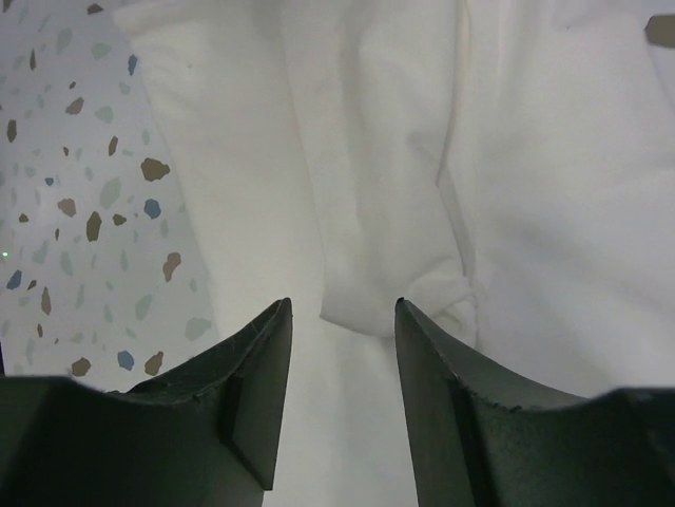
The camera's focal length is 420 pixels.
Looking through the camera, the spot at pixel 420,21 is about 199 millimeters away.
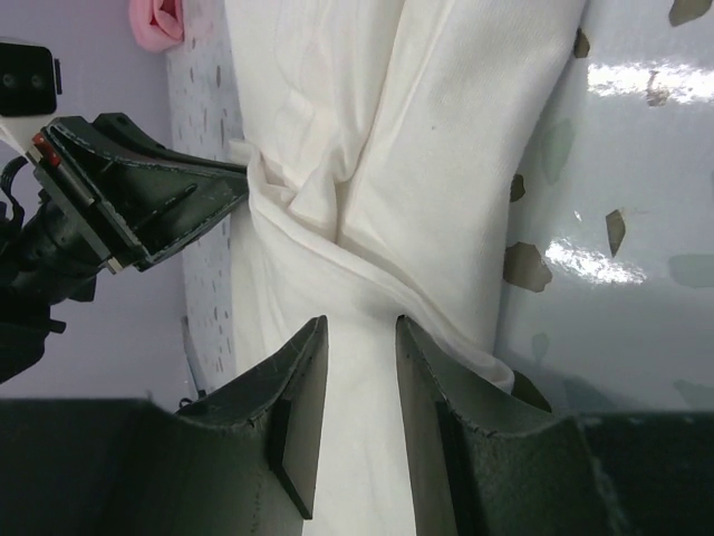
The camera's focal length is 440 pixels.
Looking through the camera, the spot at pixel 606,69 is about 86 millimeters away.
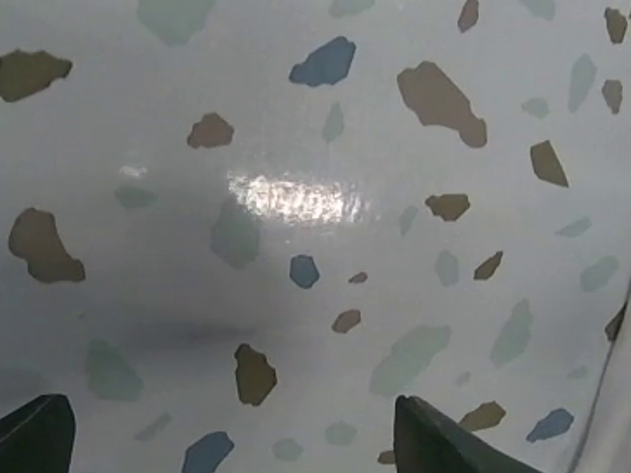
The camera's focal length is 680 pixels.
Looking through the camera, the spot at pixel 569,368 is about 222 millimeters away.
